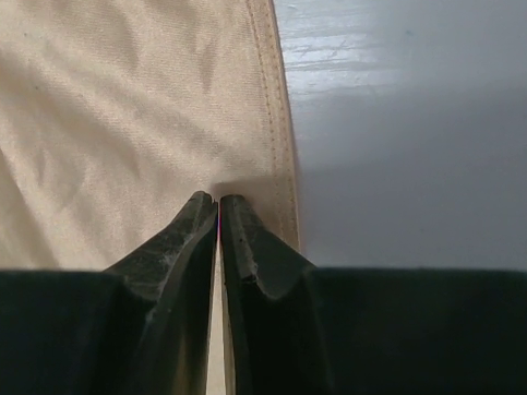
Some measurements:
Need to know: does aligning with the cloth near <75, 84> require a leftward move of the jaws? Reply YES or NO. YES
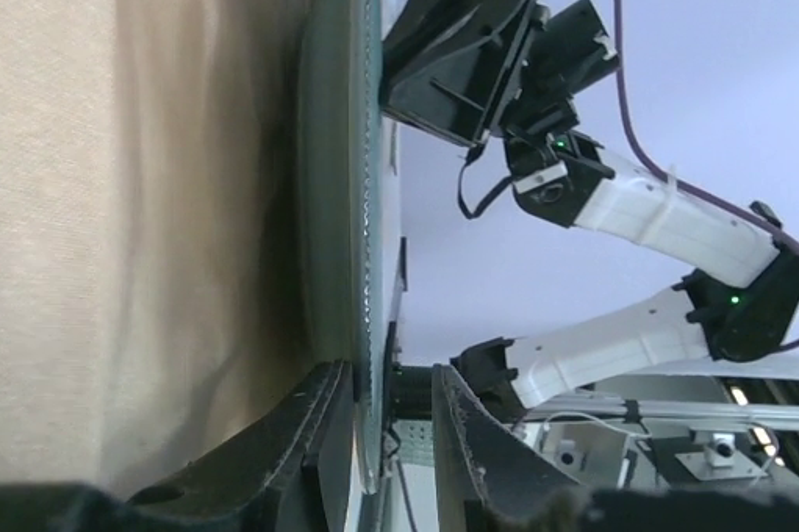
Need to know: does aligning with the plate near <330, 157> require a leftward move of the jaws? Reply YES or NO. YES
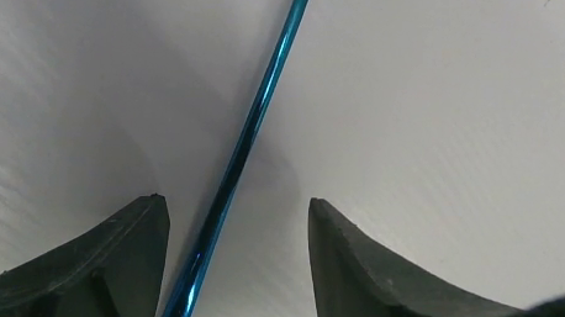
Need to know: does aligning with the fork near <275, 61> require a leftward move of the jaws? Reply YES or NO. NO
